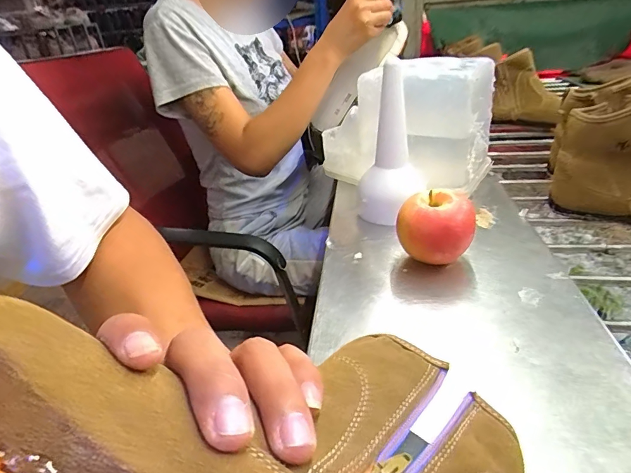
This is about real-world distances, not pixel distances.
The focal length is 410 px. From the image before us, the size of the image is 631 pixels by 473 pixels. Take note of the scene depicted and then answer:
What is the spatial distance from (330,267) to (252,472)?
31.6 cm

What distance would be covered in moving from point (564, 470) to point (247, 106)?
71.1 centimetres

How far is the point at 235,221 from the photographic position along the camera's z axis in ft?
2.932

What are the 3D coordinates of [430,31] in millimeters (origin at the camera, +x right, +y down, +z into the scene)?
(468, -835, 1655)

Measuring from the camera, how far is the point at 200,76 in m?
0.713

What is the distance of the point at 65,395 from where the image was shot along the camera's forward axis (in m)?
0.130

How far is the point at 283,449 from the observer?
143 millimetres

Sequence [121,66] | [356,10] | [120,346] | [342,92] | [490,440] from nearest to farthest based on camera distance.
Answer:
[120,346], [490,440], [356,10], [342,92], [121,66]

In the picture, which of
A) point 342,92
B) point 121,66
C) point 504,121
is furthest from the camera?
point 121,66

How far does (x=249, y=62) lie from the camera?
81.2cm

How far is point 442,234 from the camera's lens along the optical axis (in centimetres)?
38.5

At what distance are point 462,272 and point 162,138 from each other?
3.356ft

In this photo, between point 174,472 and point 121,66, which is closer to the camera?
point 174,472

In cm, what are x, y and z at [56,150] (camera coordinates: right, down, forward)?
(-18.1, -6.0, 28.8)

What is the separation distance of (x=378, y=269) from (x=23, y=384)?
340 millimetres

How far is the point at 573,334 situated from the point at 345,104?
2.063 feet

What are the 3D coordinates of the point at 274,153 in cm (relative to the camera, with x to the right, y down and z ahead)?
(-7.2, -14.8, 73.1)

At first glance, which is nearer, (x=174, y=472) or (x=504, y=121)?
(x=174, y=472)

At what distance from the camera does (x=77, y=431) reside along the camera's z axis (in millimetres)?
124

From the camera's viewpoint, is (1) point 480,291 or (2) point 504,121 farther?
(2) point 504,121

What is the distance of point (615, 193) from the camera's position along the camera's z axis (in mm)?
515

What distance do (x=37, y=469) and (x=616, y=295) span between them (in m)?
0.799

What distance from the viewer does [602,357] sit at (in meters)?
0.298
